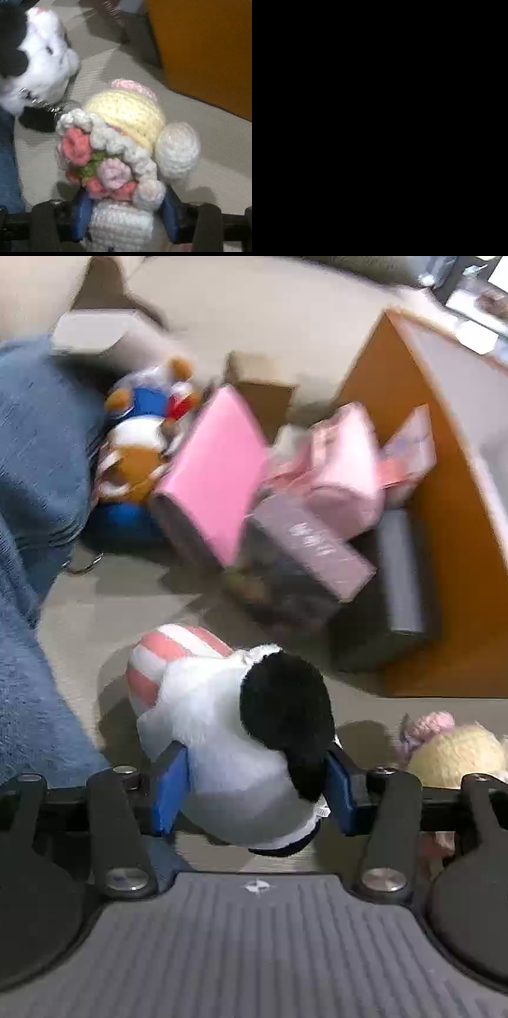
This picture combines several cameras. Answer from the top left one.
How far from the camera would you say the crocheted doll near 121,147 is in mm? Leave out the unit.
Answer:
116
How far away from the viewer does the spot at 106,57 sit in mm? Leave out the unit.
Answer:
248
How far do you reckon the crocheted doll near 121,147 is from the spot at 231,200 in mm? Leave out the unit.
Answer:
104
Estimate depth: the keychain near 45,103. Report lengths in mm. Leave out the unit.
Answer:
208
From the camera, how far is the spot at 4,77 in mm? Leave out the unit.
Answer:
179
